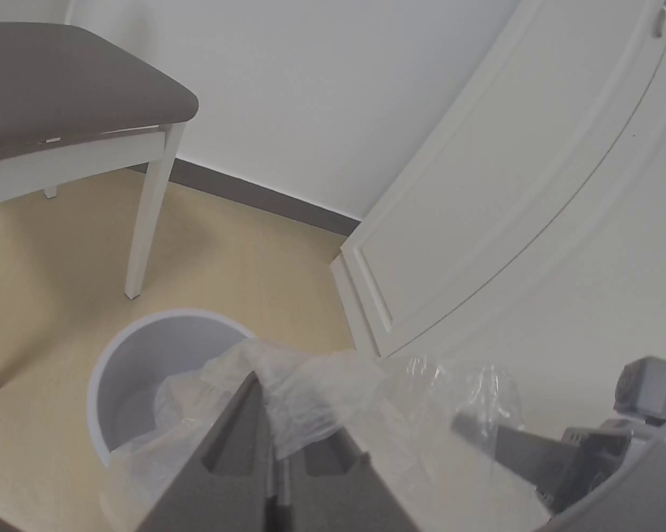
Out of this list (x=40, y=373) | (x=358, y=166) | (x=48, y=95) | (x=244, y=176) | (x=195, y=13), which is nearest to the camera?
(x=48, y=95)

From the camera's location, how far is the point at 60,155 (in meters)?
0.16

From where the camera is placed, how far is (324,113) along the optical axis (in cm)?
77.1

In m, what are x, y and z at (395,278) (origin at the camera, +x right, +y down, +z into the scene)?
(0.160, 0.032, 0.724)

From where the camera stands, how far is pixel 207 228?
75.1cm

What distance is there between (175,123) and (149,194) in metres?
0.12

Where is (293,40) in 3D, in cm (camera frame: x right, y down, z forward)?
(-8.0, -59.1, 58.2)

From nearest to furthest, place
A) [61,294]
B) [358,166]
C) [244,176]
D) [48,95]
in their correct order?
[48,95]
[61,294]
[244,176]
[358,166]

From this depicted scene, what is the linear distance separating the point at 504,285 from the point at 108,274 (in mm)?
801

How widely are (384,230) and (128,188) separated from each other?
0.76 metres

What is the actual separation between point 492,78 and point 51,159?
834 millimetres

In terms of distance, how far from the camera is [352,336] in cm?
82.6

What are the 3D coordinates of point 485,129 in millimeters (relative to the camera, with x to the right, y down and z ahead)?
(363, -296, 562)

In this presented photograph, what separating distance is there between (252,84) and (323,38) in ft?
0.78

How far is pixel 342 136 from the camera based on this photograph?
84.8 cm

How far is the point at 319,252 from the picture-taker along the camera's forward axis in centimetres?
101.5

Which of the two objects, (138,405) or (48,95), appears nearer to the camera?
(48,95)

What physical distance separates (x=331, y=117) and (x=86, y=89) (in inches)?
29.11

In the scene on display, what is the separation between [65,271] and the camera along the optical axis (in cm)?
40.6

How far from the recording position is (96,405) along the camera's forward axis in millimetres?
186

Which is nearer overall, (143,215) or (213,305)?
(143,215)

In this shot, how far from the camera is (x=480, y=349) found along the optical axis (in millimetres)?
513
